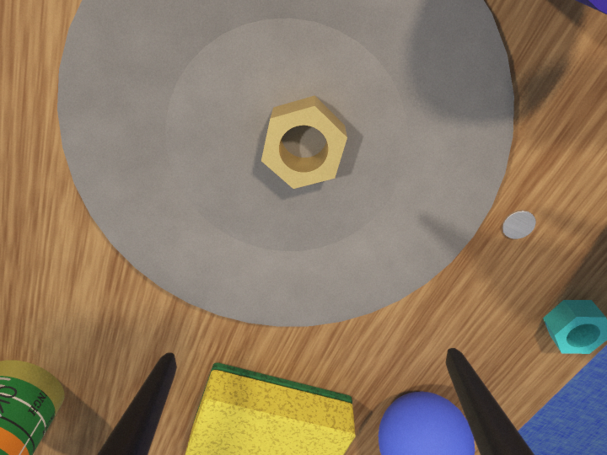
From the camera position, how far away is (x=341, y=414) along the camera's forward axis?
12.85 inches

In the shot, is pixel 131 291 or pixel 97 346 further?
pixel 97 346

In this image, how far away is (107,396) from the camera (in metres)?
0.351

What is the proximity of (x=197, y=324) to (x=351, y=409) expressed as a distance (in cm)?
13.2

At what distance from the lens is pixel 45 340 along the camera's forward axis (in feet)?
1.055

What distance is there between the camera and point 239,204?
258 millimetres

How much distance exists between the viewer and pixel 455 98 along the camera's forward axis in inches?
8.54

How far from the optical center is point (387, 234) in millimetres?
261

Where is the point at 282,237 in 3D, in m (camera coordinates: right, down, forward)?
(-0.013, 0.006, 0.269)

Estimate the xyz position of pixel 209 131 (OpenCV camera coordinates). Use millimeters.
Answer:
(-50, -51, 236)

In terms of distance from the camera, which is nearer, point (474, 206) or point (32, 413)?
point (474, 206)

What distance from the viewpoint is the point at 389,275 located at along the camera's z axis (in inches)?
10.58

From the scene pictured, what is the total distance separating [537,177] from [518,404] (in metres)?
0.197

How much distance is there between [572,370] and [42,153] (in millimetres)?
384

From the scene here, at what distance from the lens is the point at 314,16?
0.206 metres

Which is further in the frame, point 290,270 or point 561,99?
point 290,270

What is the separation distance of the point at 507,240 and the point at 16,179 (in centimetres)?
29.5
